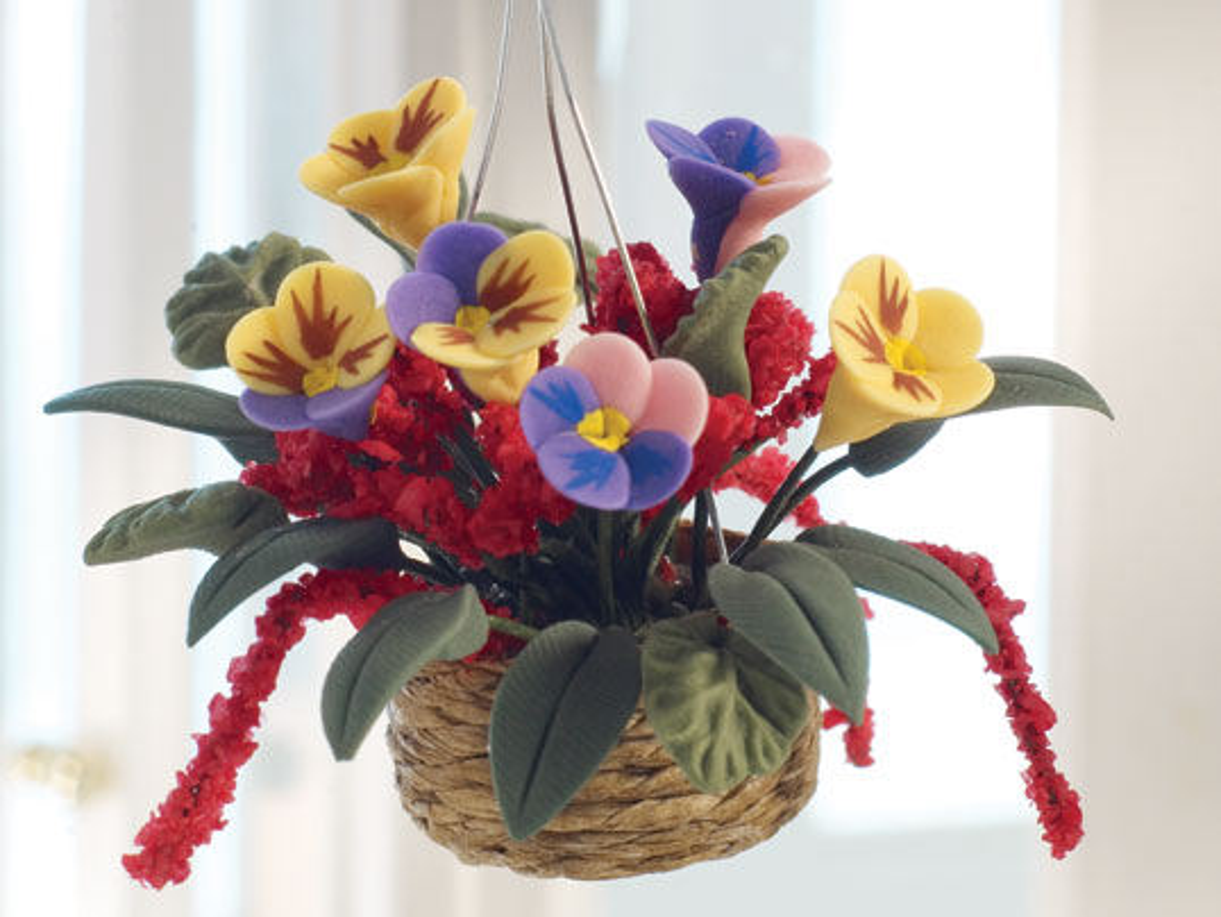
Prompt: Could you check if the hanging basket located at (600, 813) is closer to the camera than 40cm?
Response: yep

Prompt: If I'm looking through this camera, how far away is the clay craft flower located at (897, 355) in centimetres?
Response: 16.8cm

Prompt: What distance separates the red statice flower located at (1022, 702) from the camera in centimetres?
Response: 18.0cm

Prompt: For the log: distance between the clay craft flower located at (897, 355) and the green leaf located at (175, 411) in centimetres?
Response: 5.8cm

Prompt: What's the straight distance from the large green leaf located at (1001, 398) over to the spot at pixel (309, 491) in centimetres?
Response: 5.6cm

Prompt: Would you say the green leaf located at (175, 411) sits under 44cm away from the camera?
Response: yep

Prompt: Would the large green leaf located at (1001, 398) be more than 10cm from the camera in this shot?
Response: yep

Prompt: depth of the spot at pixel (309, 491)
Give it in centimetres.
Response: 17.5cm

